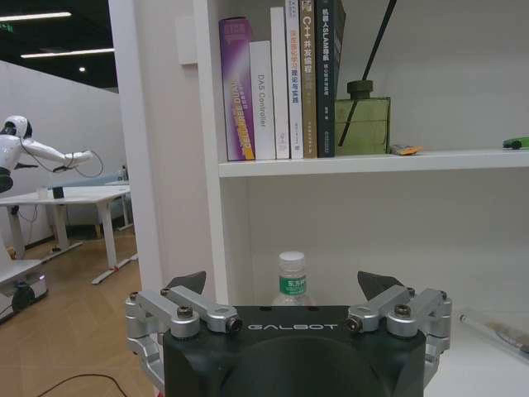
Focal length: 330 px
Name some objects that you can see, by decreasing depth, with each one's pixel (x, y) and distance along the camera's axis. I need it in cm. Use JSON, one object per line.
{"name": "white box", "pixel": [185, 28], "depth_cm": 64.4}
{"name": "green glass diffuser bottle", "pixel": [362, 122], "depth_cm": 52.3}
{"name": "clear plastic bottle", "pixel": [293, 282], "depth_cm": 48.1}
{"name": "small orange object", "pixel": [398, 150], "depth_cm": 47.6}
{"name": "book", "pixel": [259, 51], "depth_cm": 46.5}
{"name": "book", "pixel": [235, 33], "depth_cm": 46.4}
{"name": "book", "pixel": [296, 67], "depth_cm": 45.9}
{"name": "book", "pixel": [307, 45], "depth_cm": 45.2}
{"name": "book", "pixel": [277, 14], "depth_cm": 44.8}
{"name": "book", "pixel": [330, 14], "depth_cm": 44.3}

